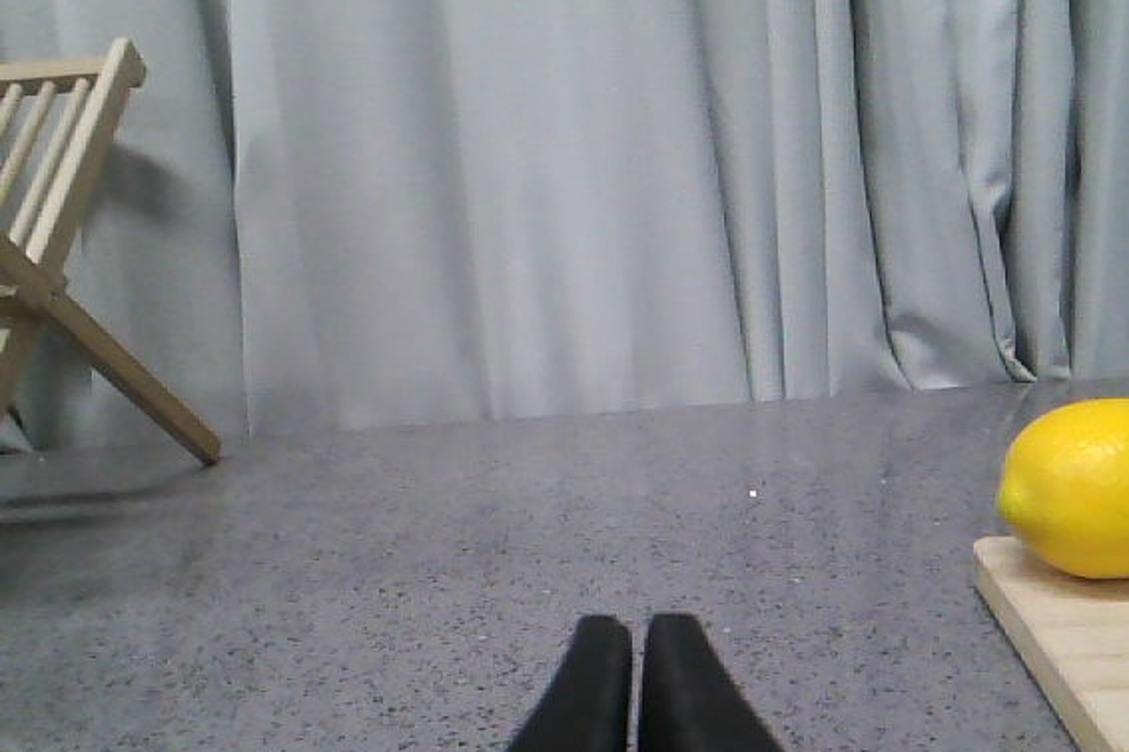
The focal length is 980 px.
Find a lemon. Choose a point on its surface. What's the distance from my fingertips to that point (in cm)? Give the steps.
Where the fingertips would meet: pixel (636, 683), depth ~ 11.6 cm
Lemon: pixel (1118, 485), depth ~ 33.2 cm
Ahead = object depth - fingertip depth = 33.2 - 11.6 = 21.6 cm
Right of the fingertips ~ 16.1 cm
Down from the fingertips ~ -0.6 cm
Distance = sqrt(ahead**2 + right**2 + down**2) = sqrt(21.6**2 + 16.1**2 + (-0.6)**2) = 26.9 cm
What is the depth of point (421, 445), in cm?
68.5
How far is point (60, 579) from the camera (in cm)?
50.1
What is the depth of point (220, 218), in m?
0.70
